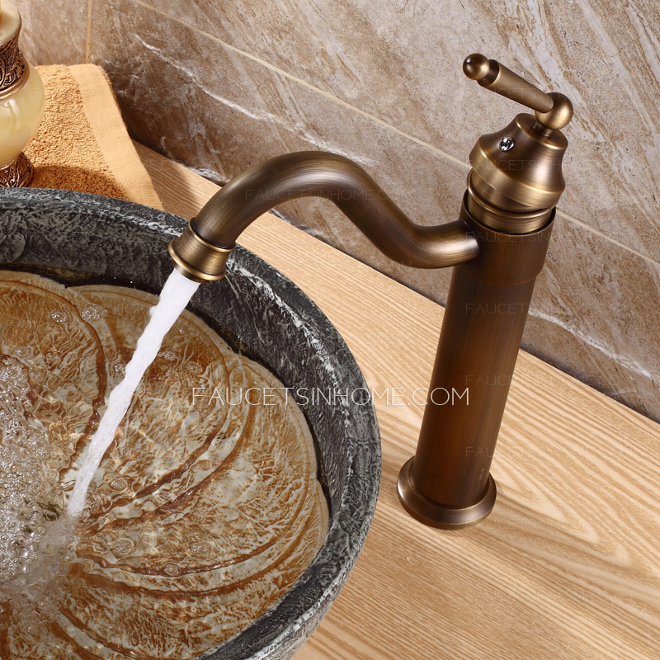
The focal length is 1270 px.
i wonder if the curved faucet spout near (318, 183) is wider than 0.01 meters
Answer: yes
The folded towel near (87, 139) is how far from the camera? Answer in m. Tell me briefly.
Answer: Estimated at 1.133 meters.
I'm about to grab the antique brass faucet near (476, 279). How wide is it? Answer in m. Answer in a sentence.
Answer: I'd estimate 0.206 meters.
